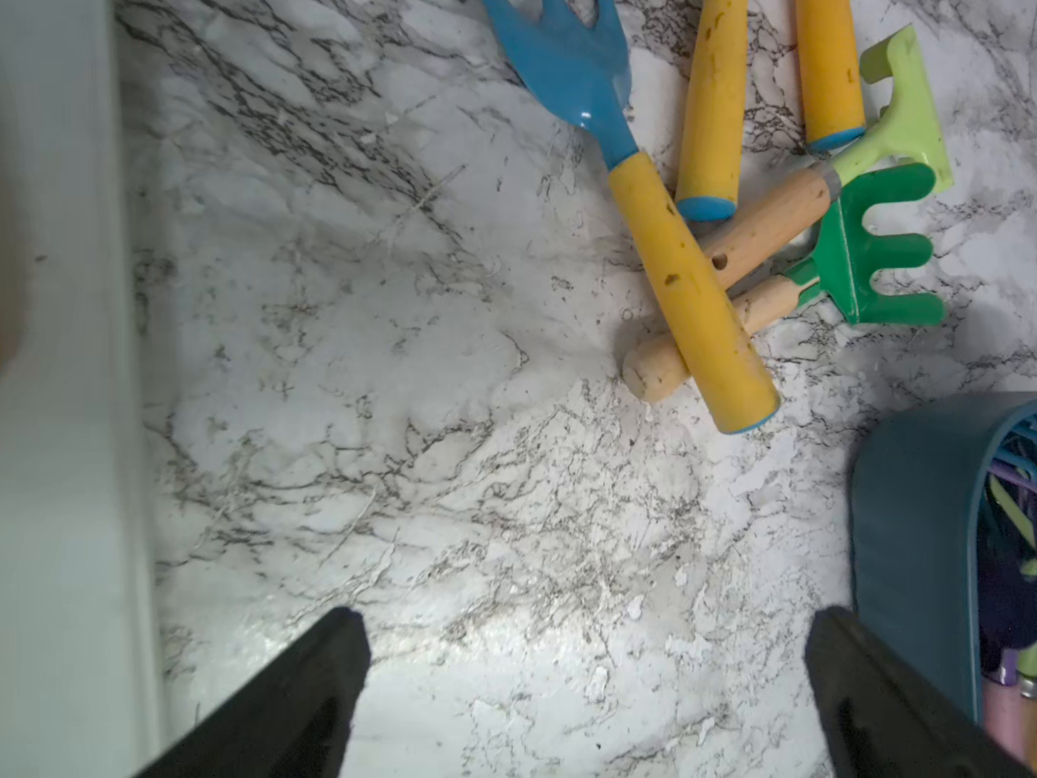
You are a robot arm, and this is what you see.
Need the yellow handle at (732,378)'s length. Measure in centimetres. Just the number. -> 10
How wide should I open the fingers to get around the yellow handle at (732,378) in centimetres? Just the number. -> 2
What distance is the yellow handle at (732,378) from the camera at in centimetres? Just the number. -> 17
